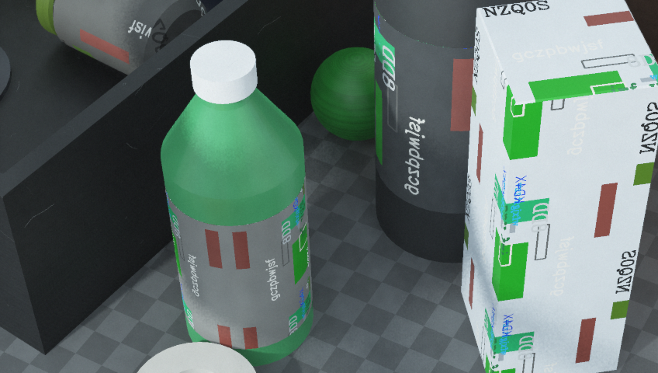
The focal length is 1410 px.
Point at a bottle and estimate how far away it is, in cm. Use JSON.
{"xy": [239, 210], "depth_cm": 66.4}
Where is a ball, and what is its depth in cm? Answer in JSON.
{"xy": [346, 94], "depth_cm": 83.0}
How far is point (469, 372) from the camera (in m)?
0.74
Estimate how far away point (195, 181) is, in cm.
66.0
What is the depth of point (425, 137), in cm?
73.3
